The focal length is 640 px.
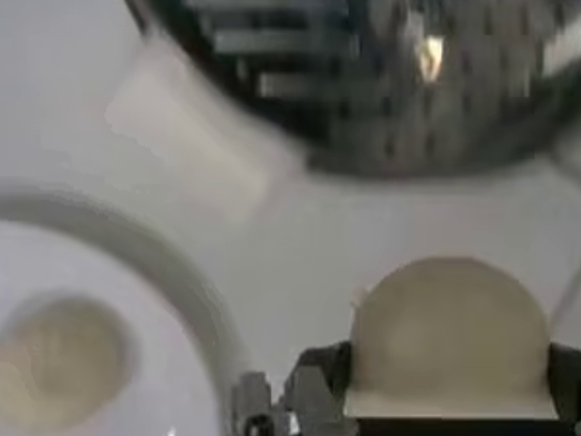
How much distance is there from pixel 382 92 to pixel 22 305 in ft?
0.956

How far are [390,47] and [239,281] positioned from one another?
223 millimetres

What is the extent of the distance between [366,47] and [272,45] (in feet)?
0.176

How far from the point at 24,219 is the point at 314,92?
23.4 centimetres

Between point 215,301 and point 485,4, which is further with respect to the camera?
point 215,301

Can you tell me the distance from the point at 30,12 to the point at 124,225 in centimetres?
15.8

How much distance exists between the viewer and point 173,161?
489mm

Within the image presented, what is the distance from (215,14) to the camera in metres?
0.359

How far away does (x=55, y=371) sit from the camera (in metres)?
0.486

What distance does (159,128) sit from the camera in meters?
0.486

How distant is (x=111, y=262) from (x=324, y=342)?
0.556 ft

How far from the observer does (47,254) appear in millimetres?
482

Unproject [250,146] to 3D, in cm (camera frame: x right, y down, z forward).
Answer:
(-2.8, -5.4, 49.6)

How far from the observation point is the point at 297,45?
363mm

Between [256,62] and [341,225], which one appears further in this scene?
[341,225]

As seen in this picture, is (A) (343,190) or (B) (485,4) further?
(A) (343,190)

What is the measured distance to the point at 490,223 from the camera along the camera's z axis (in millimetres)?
528

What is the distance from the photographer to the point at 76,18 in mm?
476

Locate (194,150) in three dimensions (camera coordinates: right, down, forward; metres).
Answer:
(-0.068, -0.050, 0.490)

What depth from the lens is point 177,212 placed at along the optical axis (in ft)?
1.613

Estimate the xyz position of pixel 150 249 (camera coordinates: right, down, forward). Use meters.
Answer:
(-0.099, 0.022, 0.491)
